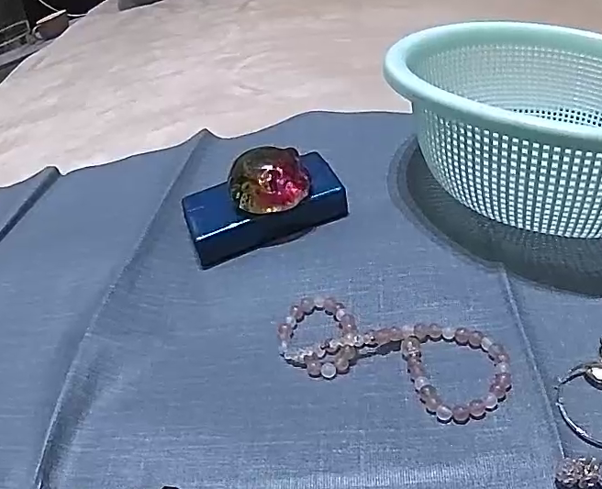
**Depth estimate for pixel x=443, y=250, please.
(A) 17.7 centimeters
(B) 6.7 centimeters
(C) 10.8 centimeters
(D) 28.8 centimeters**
D

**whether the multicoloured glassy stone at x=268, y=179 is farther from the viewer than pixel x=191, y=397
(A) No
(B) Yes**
B

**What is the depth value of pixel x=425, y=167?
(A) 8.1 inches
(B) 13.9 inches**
B

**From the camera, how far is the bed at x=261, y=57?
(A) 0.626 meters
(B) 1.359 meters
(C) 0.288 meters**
A

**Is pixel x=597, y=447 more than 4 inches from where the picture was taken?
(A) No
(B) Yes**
B

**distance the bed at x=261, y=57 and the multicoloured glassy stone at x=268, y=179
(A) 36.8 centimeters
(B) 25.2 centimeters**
A

